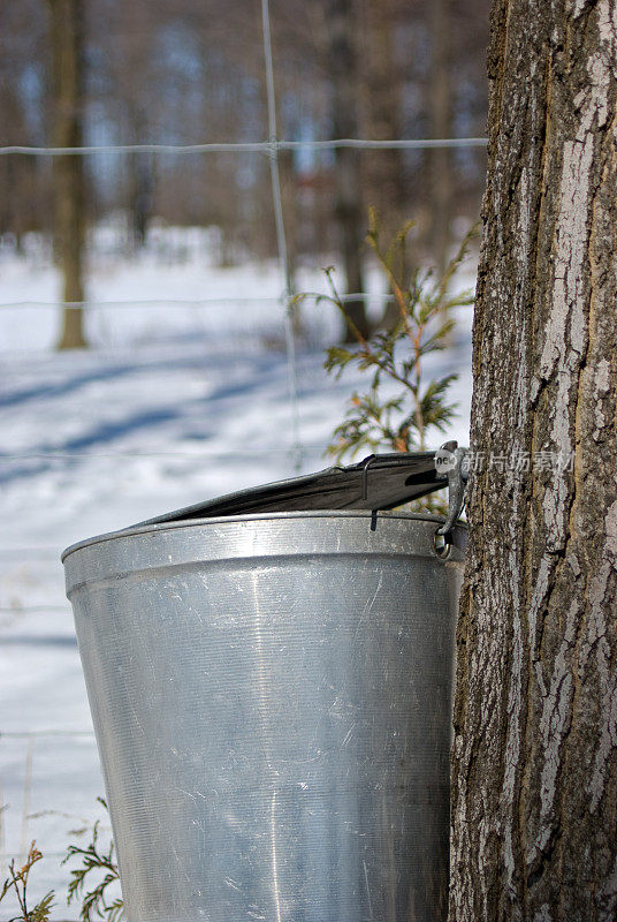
Q1. Is distance camera to the bucket lid smaller than 70 centimeters? True or false?
A1. false

Q2. 200 centimeters: is the metal bucket rim farther than that from the camera? True or false?
A2. false

Q3. Find the real distance, not the image one, between the metal bucket rim at (254, 516) and pixel (120, 619). Answer in cm. Reply in plain English.
A3. The estimated distance from pixel (120, 619) to the metal bucket rim at (254, 516) is 12 centimeters.

Q4. Find the depth of pixel (310, 599). Answer in cm. Reply in plain English.
A4. Pixel (310, 599) appears at a camera distance of 99 centimeters.

Q5. Estimate the distance that separates pixel (119, 737) and the bucket lid at (333, 489). Answer in cm. Reply in plain English.
A5. The straight-line distance between pixel (119, 737) and the bucket lid at (333, 489) is 23 centimeters.

Q6. Distance of pixel (395, 473) relative to pixel (310, 599), in cm? Reply in plain English.
A6. The Euclidean distance from pixel (310, 599) to pixel (395, 473) measures 13 centimeters.

Q7. Depth reading at pixel (120, 619), in cm? Reply in plain English.
A7. Pixel (120, 619) has a depth from the camera of 102 centimeters.

Q8. What depth would a depth sensor at the camera report for pixel (395, 473), in cm? Reply in plain English.
A8. The z-distance from the camera to pixel (395, 473) is 108 centimeters.

